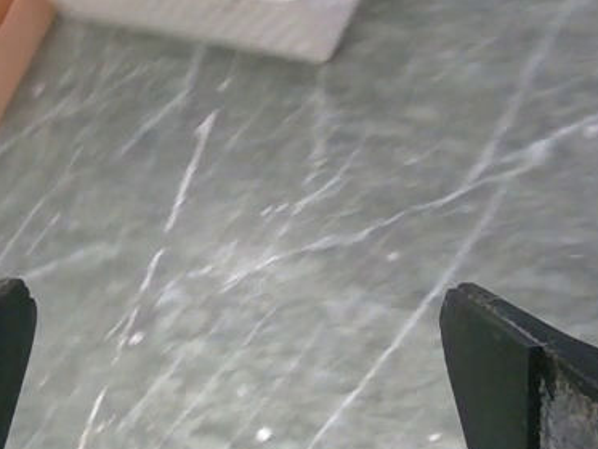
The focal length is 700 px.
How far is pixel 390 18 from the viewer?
19.85 inches

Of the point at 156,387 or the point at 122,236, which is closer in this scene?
the point at 156,387

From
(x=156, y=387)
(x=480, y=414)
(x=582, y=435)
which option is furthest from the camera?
(x=156, y=387)

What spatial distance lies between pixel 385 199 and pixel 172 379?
178 millimetres

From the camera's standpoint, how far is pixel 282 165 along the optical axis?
0.480 metres

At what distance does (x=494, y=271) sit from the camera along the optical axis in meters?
0.408

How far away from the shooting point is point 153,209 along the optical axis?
499 millimetres

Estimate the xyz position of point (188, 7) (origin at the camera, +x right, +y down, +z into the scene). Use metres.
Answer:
(-0.082, -0.159, 0.503)

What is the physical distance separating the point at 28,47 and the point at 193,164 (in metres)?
0.220

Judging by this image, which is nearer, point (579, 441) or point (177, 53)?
point (579, 441)

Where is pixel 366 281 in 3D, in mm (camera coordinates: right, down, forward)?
(40, 35, 429)

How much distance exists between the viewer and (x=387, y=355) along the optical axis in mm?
408

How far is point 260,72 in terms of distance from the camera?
1.707 ft

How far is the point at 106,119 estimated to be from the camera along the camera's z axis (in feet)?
1.802

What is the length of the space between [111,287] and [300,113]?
0.596 feet

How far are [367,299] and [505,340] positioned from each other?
1.032 ft

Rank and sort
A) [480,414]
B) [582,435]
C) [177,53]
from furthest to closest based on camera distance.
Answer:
[177,53] > [480,414] > [582,435]

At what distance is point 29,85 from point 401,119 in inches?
13.13

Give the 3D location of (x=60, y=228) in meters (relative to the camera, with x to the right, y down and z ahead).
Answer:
(-0.182, 0.003, 0.519)

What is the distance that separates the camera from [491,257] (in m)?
0.413

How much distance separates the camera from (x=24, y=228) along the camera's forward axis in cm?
52.9

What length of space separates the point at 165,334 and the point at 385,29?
263 mm

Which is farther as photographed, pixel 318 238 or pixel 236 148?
pixel 236 148
